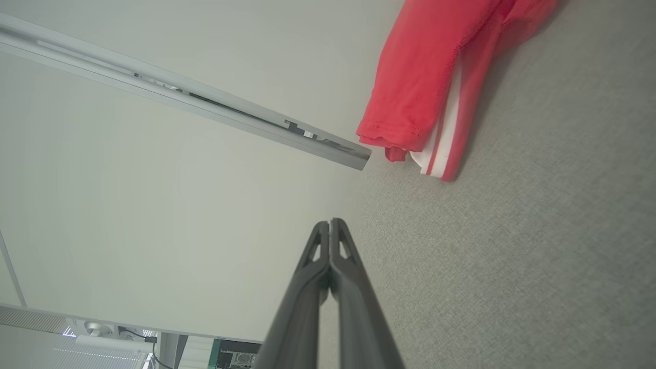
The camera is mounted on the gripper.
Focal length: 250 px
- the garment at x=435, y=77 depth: 20.5 cm.
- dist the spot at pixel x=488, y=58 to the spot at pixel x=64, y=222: 101.6 cm.
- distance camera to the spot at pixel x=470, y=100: 20.5 cm.
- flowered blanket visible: No.
